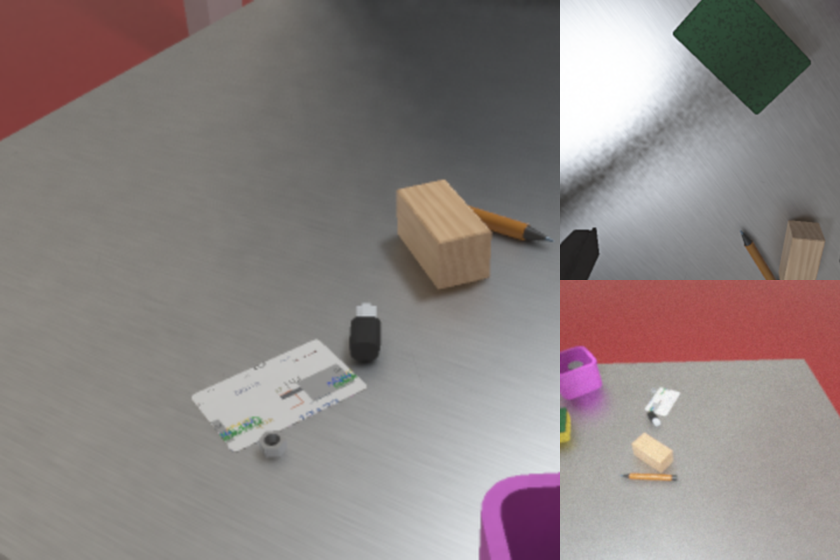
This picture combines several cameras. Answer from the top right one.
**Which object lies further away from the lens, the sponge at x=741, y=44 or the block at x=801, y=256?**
The more distant is the block.

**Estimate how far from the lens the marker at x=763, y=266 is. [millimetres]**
Estimated at 477 mm.

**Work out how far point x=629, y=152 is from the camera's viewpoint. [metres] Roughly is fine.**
Around 0.45 m.

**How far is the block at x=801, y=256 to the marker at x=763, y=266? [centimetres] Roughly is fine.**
~6 cm

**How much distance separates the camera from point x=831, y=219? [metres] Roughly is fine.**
Depth: 0.46 m.

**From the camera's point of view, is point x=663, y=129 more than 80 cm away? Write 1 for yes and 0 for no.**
0

